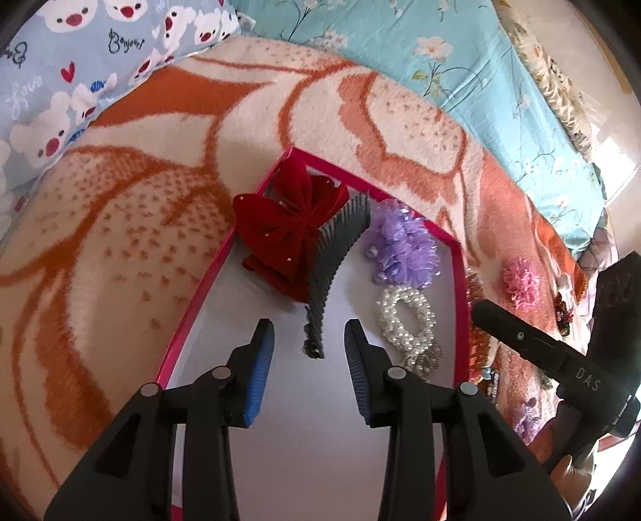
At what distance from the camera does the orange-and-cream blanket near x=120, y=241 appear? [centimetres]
Approximately 14.0 centimetres
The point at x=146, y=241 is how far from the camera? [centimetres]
Approximately 14.7 centimetres
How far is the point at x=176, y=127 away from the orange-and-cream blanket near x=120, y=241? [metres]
Approximately 0.142 metres
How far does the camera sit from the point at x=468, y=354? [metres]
Approximately 0.170 metres
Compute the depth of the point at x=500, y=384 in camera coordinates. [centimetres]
Approximately 21.3 centimetres
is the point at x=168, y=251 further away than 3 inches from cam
Yes
